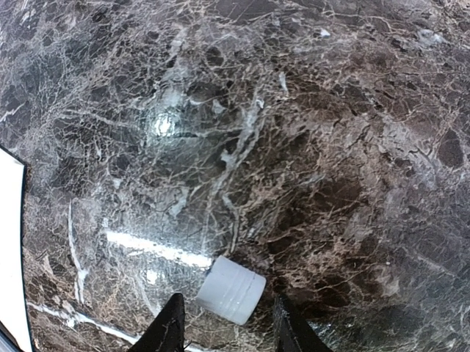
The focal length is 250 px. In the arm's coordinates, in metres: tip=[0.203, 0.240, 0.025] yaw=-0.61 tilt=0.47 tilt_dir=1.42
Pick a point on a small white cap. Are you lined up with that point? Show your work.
Small white cap: pixel (230, 292)
Where the gripper would land: (228, 304)
Error right in the picture ≈ 0.002 m
Error up in the picture ≈ 0.006 m
Picture right, in the arm's axes = (cos(yaw), sin(yaw)) = (cos(-0.61), sin(-0.61)) = (0.820, -0.573)
Picture up, in the arm's axes = (-sin(yaw), cos(yaw)) = (0.573, 0.820)
Move = error right × picture right + error up × picture up = 0.002 × (0.820, -0.573) + 0.006 × (0.573, 0.820) = (0.005, 0.004) m
New position = tip + move = (0.203, 0.240) + (0.005, 0.004) = (0.208, 0.244) m
Distance to move = √(0.005² + 0.004²) = 0.006 m
Lined up (within 0.02 m)? 0.006 < 0.02, so yes
